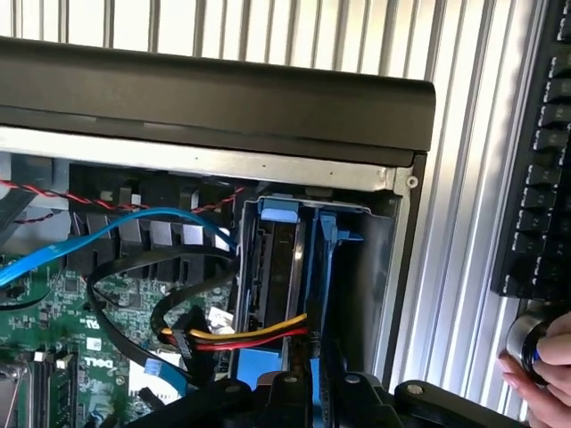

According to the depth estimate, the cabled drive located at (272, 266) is 16.9 cm from the camera.
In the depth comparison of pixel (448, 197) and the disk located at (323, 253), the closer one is the disk located at (323, 253).
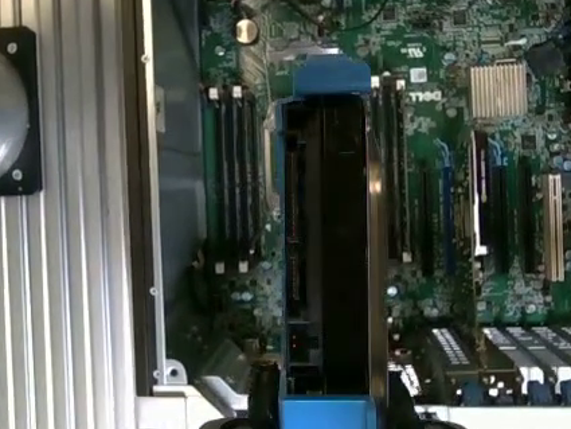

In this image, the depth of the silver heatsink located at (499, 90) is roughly 42.9 cm.
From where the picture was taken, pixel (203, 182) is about 46.2 cm away.
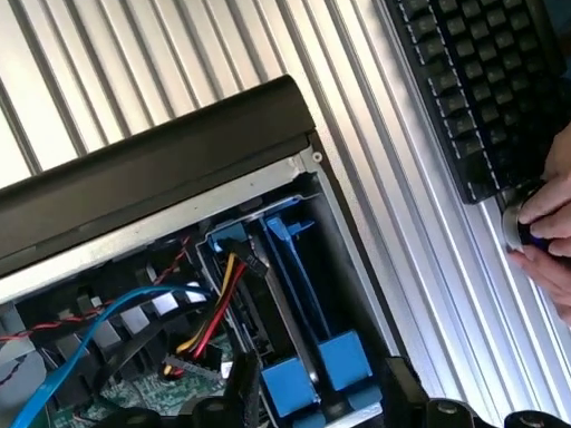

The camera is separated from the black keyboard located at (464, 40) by 35.6 cm.
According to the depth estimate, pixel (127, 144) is 20.2 cm from the camera.
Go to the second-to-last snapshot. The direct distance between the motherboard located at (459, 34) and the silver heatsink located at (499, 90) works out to 5.8 cm.
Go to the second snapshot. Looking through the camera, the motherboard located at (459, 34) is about 43.7 cm away.
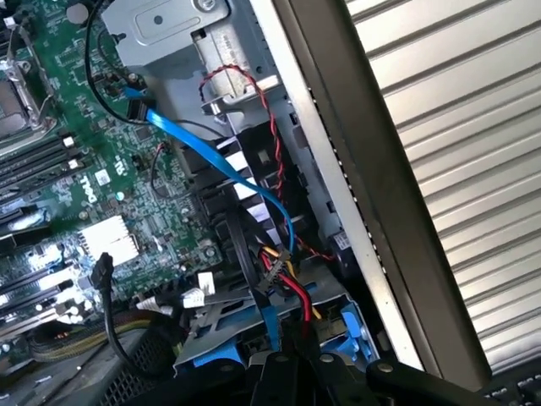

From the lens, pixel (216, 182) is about 24.8 cm away.
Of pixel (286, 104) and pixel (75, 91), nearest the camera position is pixel (286, 104).
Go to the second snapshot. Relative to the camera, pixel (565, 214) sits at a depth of 43.3 cm.
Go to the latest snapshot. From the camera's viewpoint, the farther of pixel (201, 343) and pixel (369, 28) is pixel (369, 28).
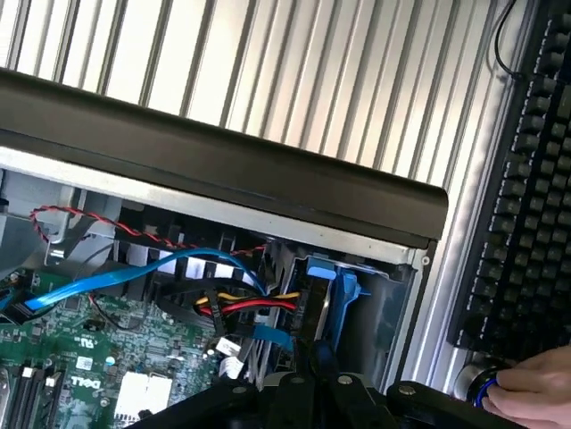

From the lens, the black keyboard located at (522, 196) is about 35.0 cm away.
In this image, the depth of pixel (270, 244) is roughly 25.3 cm.
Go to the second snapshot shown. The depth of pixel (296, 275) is 11.5 cm.
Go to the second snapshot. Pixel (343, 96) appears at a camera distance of 11.5 cm.
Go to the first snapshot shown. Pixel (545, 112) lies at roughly 27.6 cm from the camera.
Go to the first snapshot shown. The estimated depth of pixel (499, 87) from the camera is 30.2 cm.
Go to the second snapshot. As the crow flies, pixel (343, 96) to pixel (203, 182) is 35.6 cm.
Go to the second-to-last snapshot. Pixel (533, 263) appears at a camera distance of 35.5 cm.
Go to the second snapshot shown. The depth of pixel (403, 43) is 44.2 cm.
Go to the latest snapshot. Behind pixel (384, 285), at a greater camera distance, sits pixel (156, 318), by 9.1 cm.
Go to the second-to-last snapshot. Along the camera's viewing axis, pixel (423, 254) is 17.8 cm out.
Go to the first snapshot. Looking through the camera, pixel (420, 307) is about 33.1 cm away.
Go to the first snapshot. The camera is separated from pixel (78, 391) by 32.6 cm.
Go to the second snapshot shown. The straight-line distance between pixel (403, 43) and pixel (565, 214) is 19.4 cm.
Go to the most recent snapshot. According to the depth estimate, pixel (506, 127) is 37.2 cm from the camera.
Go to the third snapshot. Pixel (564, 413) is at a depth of 42.7 cm.
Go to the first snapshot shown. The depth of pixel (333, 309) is 20.6 cm.
